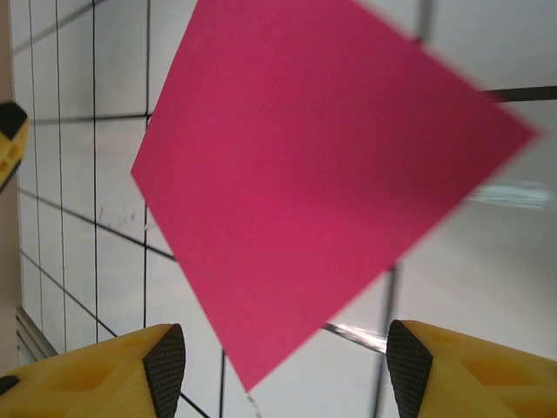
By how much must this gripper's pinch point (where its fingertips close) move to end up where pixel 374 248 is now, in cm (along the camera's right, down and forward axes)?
(3.8, -2.0, 4.8)

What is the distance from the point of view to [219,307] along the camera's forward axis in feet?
0.700

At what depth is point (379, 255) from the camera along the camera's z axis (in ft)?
0.460

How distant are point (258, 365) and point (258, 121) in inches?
5.29

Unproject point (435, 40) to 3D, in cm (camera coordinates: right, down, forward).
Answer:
(5.5, -6.1, 12.0)

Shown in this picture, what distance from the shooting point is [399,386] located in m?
0.085

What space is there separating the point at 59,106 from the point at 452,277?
0.425 metres

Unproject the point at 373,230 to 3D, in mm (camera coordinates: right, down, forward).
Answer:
(39, 7, 141)

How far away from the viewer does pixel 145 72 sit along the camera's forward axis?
0.252m

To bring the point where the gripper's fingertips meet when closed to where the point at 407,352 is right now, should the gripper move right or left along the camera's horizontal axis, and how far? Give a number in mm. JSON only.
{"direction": "right", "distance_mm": 28}

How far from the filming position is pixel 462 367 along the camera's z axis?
68 millimetres

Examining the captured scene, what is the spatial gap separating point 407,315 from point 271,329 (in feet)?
0.256

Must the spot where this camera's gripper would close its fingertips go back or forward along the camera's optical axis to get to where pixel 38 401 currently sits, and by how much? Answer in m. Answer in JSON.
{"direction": "back", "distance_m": 0.035}

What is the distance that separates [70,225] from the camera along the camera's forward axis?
0.382 meters

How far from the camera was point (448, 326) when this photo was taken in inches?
4.88

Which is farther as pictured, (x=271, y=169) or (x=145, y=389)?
(x=271, y=169)

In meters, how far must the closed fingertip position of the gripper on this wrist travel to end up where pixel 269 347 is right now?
0.101

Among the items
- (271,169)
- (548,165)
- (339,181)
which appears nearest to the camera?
(548,165)

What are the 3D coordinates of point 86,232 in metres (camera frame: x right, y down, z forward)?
(-0.197, 0.020, 0.352)

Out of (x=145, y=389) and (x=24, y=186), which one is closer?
(x=145, y=389)

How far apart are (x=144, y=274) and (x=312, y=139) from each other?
19.0 centimetres

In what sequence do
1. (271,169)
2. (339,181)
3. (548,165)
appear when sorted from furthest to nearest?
(271,169), (339,181), (548,165)

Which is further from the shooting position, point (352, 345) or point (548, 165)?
point (352, 345)

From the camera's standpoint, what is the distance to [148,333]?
8.2cm

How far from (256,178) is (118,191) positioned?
0.169 metres

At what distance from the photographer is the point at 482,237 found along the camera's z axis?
0.115m

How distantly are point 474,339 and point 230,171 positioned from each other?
150 millimetres
